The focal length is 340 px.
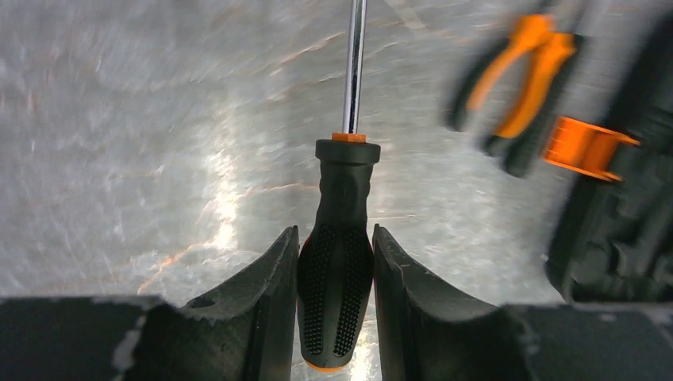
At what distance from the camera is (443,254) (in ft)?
0.934

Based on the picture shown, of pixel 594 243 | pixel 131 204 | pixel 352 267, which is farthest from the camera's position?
pixel 594 243

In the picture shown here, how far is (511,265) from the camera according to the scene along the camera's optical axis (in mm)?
300

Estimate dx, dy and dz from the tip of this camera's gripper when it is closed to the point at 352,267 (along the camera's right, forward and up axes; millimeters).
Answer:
(6, -22, -9)

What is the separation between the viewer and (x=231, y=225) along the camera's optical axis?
247 millimetres

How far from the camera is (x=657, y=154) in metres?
0.274

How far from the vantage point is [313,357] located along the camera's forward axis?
0.135 meters

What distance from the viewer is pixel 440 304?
6.9 cm

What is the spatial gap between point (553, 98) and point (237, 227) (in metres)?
0.248

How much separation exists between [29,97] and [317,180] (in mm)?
182

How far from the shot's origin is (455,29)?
23.7 centimetres

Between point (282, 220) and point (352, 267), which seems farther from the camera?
point (282, 220)

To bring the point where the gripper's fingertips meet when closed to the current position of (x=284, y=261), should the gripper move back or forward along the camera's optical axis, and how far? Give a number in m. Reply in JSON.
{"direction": "back", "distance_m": 0.047}

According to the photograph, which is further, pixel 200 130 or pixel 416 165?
pixel 416 165

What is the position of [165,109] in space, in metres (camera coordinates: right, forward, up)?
(-0.113, 0.219, 0.053)

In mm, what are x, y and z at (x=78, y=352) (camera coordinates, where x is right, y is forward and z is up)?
(-24, 30, -14)

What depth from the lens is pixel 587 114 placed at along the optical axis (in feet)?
0.894

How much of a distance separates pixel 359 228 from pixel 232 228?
14.6 centimetres

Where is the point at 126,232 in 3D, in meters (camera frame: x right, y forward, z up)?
(-0.149, 0.236, -0.028)

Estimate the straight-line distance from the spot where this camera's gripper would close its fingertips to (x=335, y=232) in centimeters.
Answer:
2.2

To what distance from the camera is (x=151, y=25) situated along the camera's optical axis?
20.5cm

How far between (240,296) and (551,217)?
297 millimetres

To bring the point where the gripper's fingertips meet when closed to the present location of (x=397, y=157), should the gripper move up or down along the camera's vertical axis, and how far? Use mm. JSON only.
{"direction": "up", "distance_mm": 44}

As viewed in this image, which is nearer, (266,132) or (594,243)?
(266,132)

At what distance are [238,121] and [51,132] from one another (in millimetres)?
113

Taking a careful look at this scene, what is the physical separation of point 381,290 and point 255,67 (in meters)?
0.170

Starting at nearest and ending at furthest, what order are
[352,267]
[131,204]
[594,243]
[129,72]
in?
1. [352,267]
2. [129,72]
3. [131,204]
4. [594,243]
